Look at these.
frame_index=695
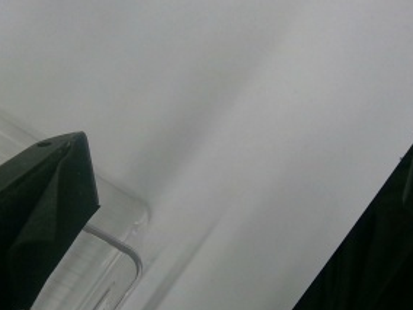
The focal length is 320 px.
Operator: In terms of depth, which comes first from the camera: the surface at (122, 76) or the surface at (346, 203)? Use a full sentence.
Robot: In the depth comparison of the surface at (122, 76) and the surface at (346, 203), the closer one is the surface at (122, 76).
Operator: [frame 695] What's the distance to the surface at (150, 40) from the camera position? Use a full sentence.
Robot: The surface at (150, 40) appears at a camera distance of 210 mm.
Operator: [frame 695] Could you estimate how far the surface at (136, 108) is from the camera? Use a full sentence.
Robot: In camera coordinates, the surface at (136, 108) has a depth of 204 mm.
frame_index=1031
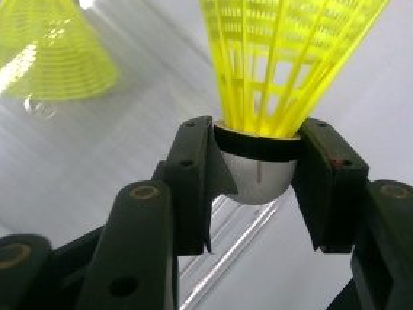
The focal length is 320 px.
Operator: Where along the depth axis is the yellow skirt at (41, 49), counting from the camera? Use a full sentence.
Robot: In this image, the depth of the yellow skirt at (41, 49) is roughly 206 mm.
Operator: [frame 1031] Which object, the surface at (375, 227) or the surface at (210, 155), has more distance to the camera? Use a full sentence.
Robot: As for the surface at (375, 227) and the surface at (210, 155), the farther away is the surface at (210, 155).
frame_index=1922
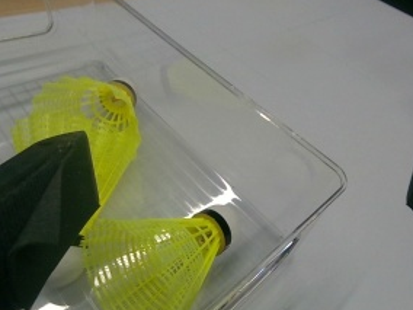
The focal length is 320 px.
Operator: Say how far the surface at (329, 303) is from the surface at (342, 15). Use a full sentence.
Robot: From the surface at (329, 303) to the surface at (342, 15) it is 652 mm.
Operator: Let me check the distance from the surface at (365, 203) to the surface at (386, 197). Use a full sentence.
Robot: Taking depth into account, the surface at (365, 203) and the surface at (386, 197) are 31 mm apart.
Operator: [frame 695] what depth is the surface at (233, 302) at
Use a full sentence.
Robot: The estimated depth of the surface at (233, 302) from the camera is 207 mm.
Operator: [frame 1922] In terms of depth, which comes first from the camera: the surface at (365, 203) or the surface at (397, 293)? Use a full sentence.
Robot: From the camera's viewpoint, the closer of the surface at (365, 203) and the surface at (397, 293) is the surface at (397, 293).
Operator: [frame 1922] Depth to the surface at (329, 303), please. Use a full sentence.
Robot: The surface at (329, 303) lies at roughly 272 mm from the camera.
